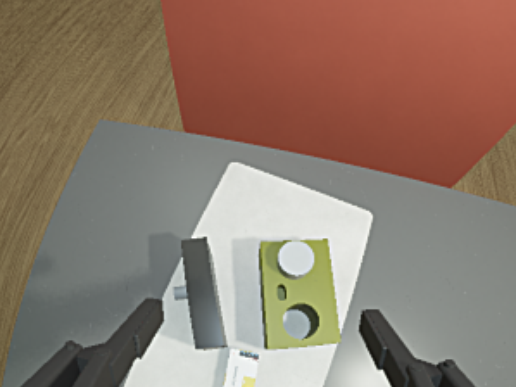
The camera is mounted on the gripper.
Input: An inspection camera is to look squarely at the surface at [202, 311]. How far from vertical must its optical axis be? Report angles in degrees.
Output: 0°
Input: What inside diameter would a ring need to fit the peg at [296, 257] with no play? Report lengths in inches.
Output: 1.4 inches
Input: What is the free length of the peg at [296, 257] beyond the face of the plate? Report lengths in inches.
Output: 0.8 inches
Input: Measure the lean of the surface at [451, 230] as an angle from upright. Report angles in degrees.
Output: 90°
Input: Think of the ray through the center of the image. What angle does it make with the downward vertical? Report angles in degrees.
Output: 28°
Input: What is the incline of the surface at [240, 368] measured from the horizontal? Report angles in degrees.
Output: 0°
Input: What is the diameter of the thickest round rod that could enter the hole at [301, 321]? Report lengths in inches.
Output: 1.5 inches
